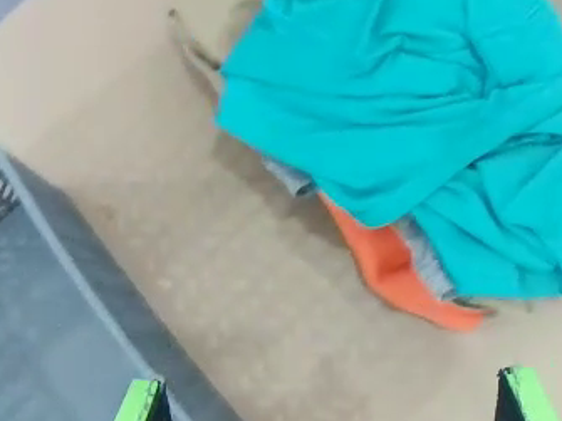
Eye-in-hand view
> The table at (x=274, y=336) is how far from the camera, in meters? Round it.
0.40
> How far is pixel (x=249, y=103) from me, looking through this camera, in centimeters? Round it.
34
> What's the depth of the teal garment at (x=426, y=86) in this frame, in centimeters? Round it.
31
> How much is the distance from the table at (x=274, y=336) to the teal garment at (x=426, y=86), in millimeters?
197
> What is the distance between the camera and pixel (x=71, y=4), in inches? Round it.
18
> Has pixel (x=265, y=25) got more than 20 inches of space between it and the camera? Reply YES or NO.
NO
